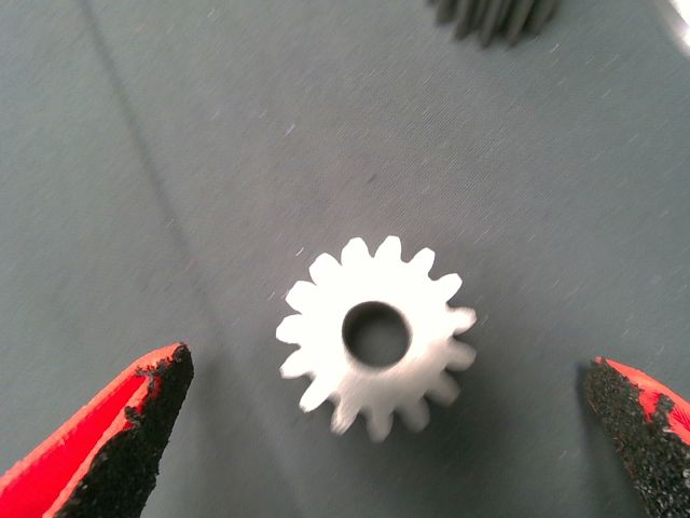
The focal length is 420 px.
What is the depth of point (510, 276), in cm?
11.3
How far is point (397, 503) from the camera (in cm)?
10.3
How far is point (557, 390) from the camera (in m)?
0.106
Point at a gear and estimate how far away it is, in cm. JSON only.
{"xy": [360, 387], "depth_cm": 8.6}
